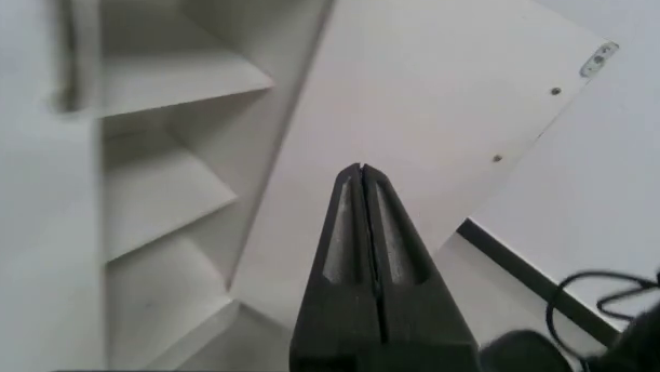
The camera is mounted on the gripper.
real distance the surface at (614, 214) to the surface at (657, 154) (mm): 156
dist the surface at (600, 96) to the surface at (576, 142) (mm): 105
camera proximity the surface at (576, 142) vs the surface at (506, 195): surface at (576, 142)
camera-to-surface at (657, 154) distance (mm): 728
